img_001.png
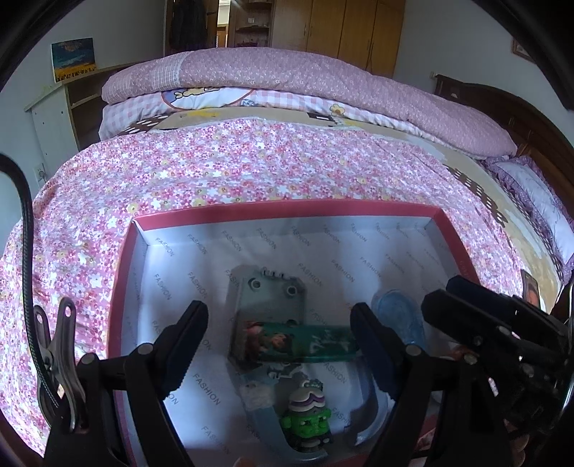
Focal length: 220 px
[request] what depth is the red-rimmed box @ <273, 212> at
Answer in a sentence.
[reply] It's roughly 16.0 centimeters from the lens.
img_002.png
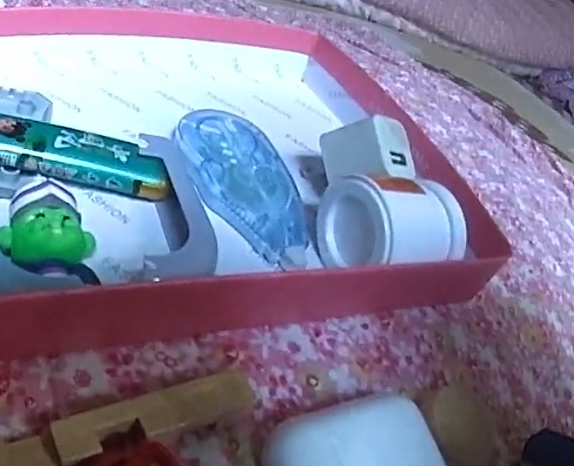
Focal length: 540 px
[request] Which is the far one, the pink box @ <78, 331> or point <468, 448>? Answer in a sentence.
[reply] It would be point <468, 448>.
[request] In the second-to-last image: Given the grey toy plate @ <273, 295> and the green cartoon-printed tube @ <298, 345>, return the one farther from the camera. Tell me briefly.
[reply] the grey toy plate
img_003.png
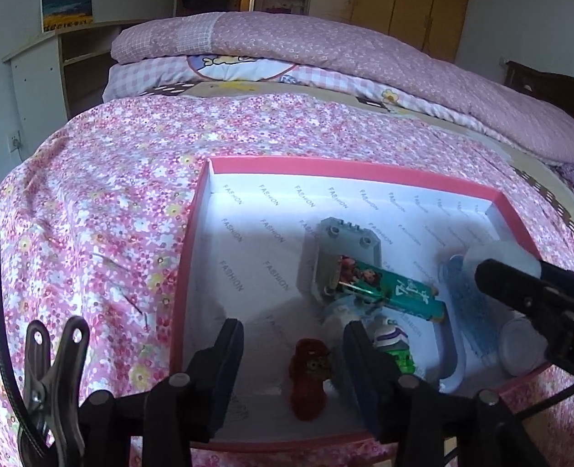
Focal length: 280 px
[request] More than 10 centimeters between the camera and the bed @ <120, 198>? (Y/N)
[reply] Y
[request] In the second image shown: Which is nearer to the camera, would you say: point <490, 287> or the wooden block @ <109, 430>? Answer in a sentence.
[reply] Pretty sure it's the wooden block @ <109, 430>.
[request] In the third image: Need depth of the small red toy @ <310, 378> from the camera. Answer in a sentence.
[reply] The small red toy @ <310, 378> sits about 11.9 centimeters away.
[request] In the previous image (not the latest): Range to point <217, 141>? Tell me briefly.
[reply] 21.0 centimeters, roughly.
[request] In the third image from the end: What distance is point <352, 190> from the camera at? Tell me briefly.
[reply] Close to 22.3 centimeters.
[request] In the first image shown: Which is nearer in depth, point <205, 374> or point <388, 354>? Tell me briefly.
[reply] Point <388, 354>, by the look of it.
